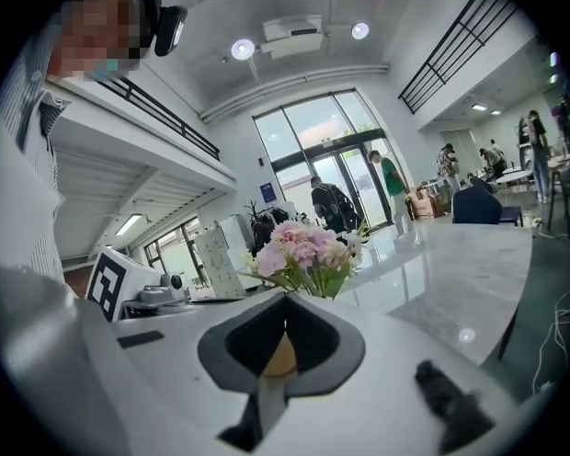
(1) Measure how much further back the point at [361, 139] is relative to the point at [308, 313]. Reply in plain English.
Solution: Close to 317 centimetres.
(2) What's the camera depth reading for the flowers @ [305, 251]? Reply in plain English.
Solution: 17 centimetres, roughly.
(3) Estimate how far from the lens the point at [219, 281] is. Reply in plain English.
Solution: 321 centimetres or so.
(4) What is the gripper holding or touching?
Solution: The gripper doesn't appear to be holding anything, though a tan, rounded piece is visible between its dark jaws.
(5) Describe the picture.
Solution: A fisheye view past a dark gripper shows pink and white flowers by a shiny white table in a bright, high-ceilinged room, with several people standing near large windows and tables in the background.
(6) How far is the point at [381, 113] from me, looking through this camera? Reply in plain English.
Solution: Around 293 centimetres.
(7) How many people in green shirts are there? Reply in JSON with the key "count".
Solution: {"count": 1}
